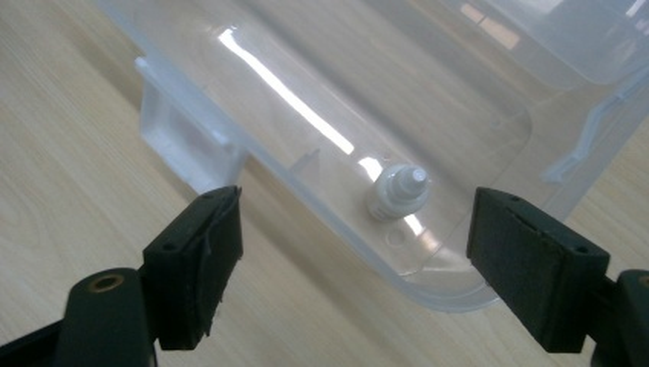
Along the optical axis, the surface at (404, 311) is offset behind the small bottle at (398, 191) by 5.5 centimeters.
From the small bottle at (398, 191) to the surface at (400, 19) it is 17.6 centimeters.
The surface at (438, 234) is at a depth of 24.1 centimeters.
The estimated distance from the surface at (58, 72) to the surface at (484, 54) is 34.2 centimeters.
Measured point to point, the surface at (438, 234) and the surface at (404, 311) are 5.9 centimeters apart.
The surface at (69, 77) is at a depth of 26.0 centimeters.
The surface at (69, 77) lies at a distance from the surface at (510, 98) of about 35.0 centimeters.
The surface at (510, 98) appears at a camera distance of 26.4 centimeters.
